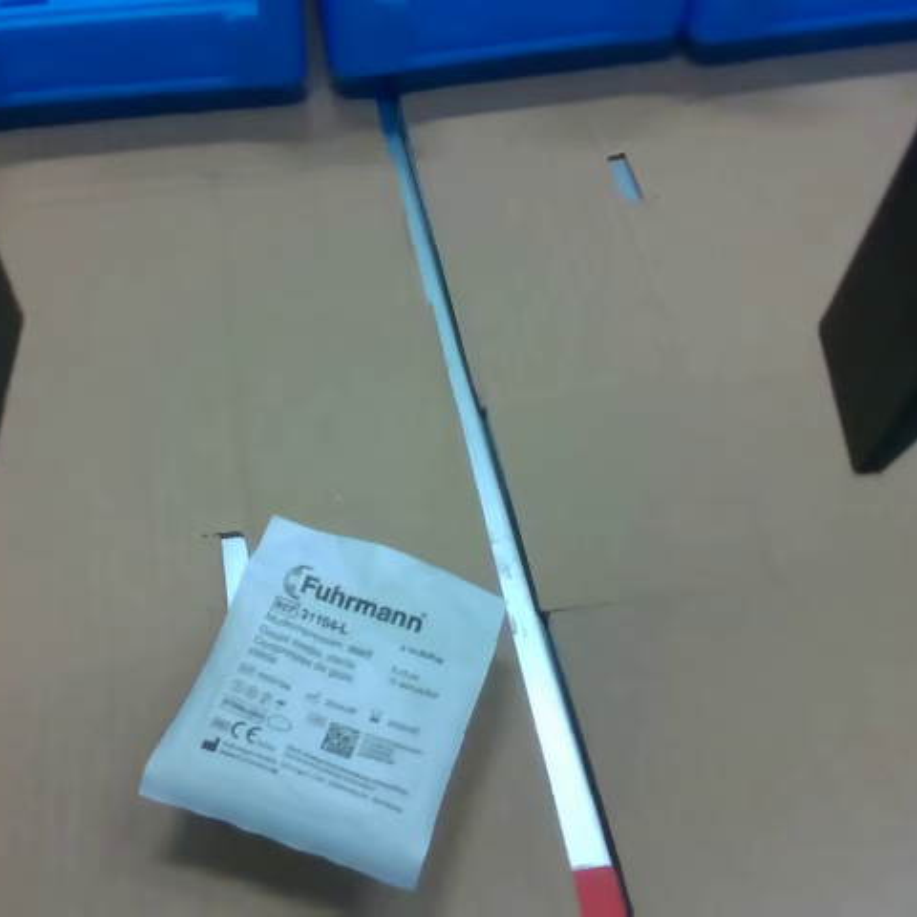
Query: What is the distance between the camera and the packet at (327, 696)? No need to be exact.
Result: Estimated at 31cm.
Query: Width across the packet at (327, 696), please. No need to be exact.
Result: 7cm or so.
